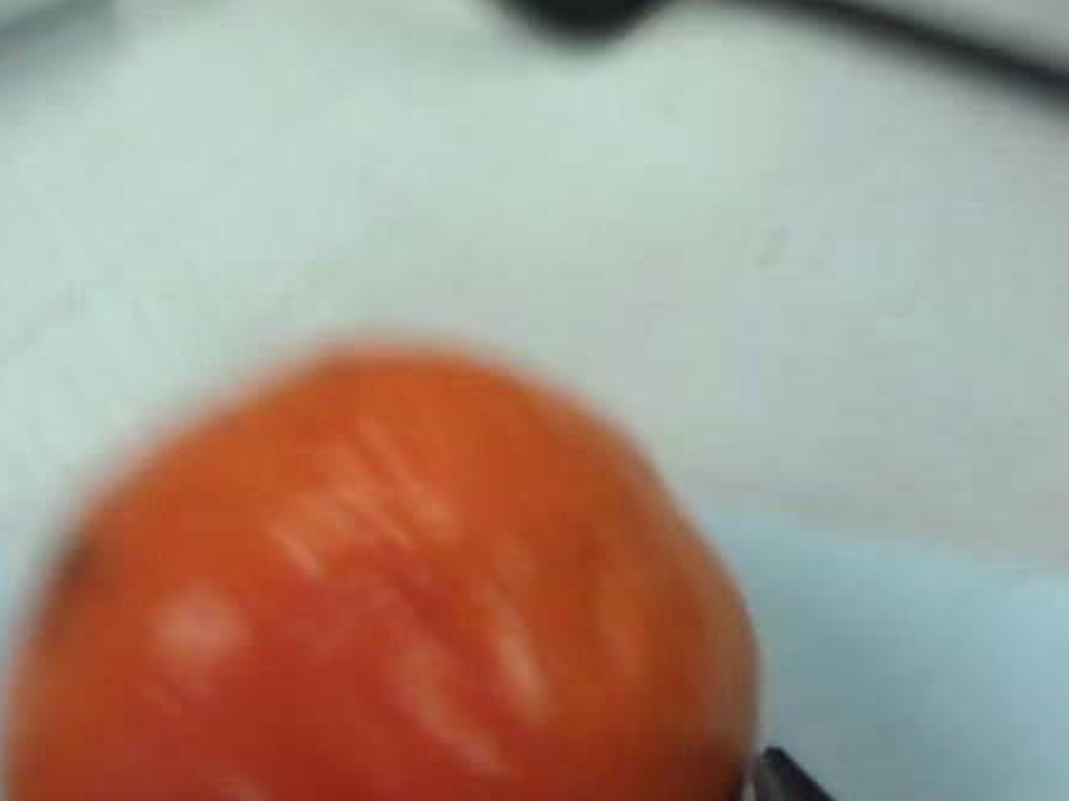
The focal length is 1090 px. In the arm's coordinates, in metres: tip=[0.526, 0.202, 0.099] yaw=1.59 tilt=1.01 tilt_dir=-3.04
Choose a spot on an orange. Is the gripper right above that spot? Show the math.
Orange: at (394, 650)
Going straight down, the gripper lands at: (324, 761)
Offset right in the image ≈ 0.007 m
Offset up in the image ≈ 0.008 m
Image right, in the arm's axes = (cos(yaw), sin(yaw)) = (cos(1.59), sin(1.59)) = (-0.019, 1.000)
Image up, in the arm's axes = (-sin(yaw), cos(yaw)) = (-1.000, -0.019)
Move = offset right × image right + offset up × image up = 0.007 × (-0.019, 1.000) + 0.008 × (-1.000, -0.019) = (-0.008, 0.007) m
Goal = tip + move = (0.526, 0.202) + (-0.008, 0.007) = (0.518, 0.209) m
Length of the move = √((-0.008)² + 0.007²) = 0.011 m
Lined up (within 0.02 m)? 0.011 < 0.02, so yes
